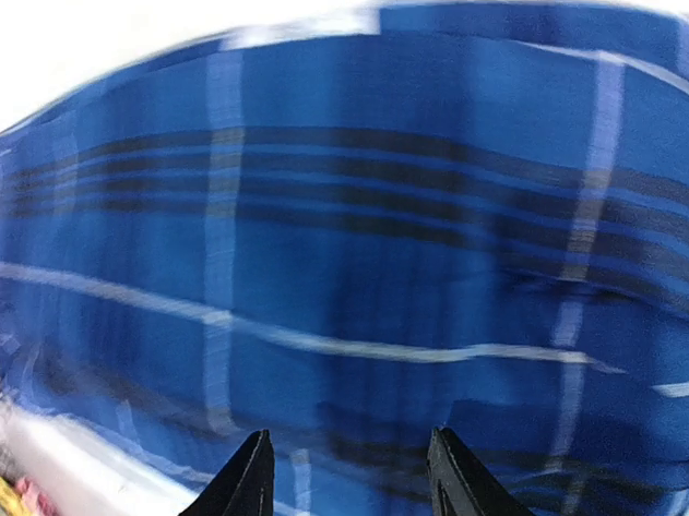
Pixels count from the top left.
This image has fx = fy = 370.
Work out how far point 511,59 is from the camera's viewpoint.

Point 511,59 sits about 0.095 metres away.

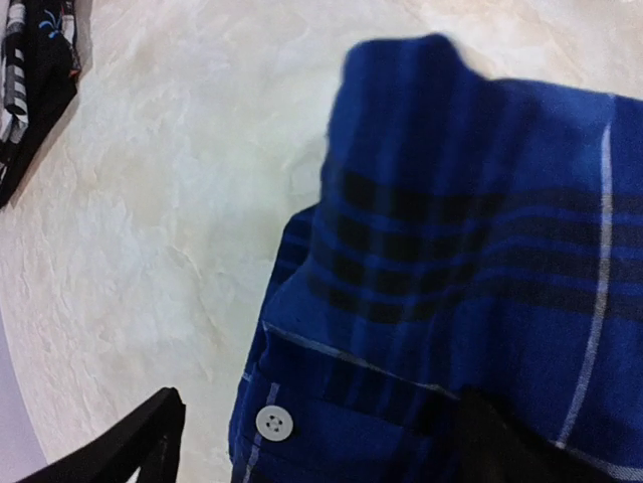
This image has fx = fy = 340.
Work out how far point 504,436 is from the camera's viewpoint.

Point 504,436 sits about 0.066 metres away.

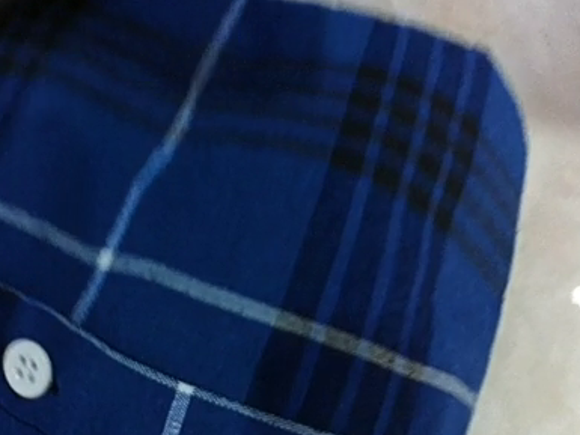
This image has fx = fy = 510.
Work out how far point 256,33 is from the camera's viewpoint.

Point 256,33 sits about 0.138 metres away.

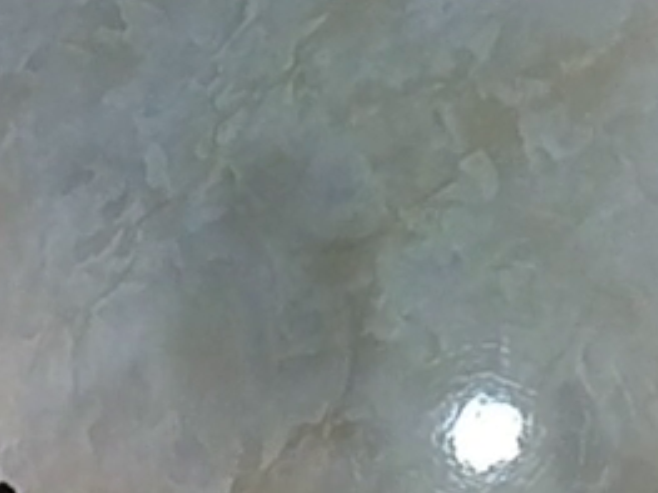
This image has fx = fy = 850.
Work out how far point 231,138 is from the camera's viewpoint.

Point 231,138 sits about 0.229 metres away.

